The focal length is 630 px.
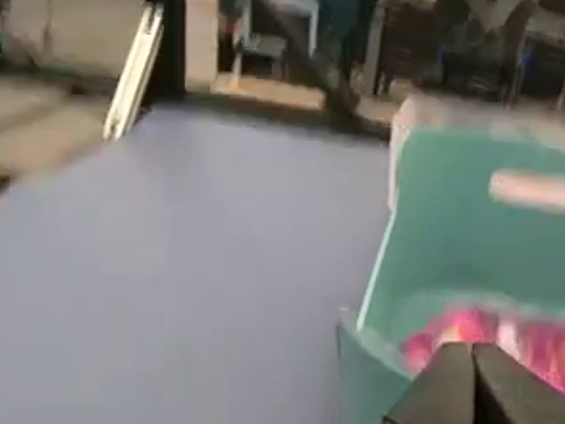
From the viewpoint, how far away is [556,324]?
38.6cm

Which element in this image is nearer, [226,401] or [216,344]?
[226,401]

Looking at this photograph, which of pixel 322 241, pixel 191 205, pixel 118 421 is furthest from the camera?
pixel 191 205

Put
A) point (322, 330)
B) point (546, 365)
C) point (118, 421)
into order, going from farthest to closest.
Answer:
point (322, 330)
point (546, 365)
point (118, 421)

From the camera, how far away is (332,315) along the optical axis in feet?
1.30

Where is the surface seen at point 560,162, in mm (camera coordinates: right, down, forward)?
(176, -33, 376)

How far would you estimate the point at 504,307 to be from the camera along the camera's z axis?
15.86 inches

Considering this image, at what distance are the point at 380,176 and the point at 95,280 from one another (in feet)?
0.99

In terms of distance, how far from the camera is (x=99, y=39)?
4.10 m

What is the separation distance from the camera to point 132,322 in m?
0.38

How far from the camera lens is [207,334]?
374mm

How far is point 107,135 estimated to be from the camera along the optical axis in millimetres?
665

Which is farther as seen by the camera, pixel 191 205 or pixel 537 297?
pixel 191 205

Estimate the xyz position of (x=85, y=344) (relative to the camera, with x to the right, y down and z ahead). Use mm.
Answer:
(-103, 72, 360)

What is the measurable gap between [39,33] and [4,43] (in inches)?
138.37

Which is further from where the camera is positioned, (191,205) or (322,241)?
(191,205)

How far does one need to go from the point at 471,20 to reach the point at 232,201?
0.24 m

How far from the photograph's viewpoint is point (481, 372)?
3.36 inches

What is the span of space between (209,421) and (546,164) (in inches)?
9.91

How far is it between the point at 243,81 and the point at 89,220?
16.33 inches

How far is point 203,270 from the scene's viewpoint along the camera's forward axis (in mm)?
438

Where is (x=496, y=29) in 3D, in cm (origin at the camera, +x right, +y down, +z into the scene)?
(16.1, -13.8, 45.9)

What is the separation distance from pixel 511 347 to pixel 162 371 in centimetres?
20.0
